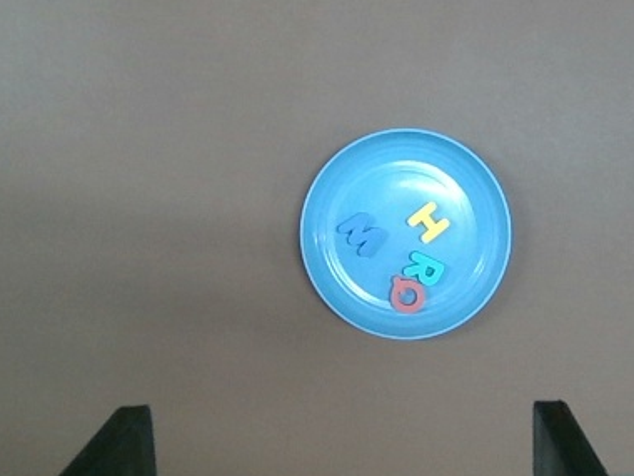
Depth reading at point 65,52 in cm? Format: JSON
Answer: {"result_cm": 64.7}
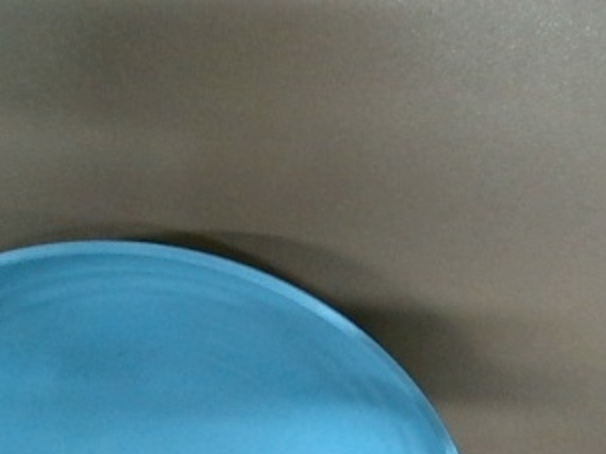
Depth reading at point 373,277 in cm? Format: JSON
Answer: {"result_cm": 21.8}
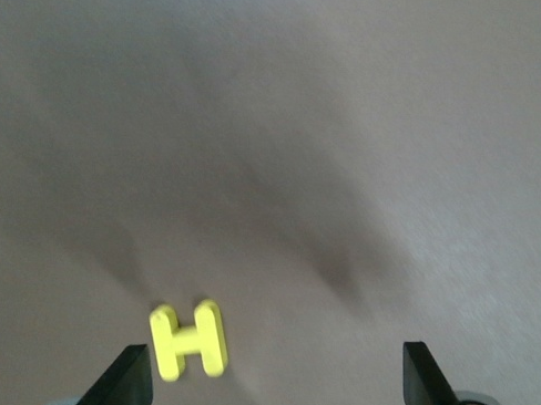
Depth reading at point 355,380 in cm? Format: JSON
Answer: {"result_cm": 19.3}
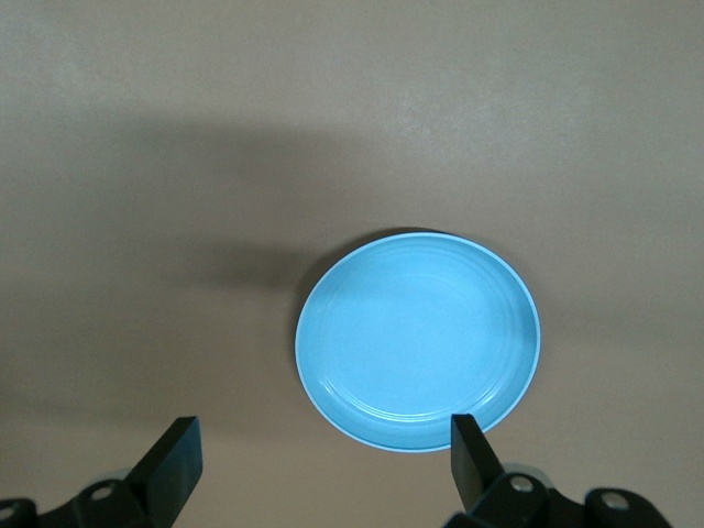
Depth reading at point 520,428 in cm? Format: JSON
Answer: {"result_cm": 39.0}
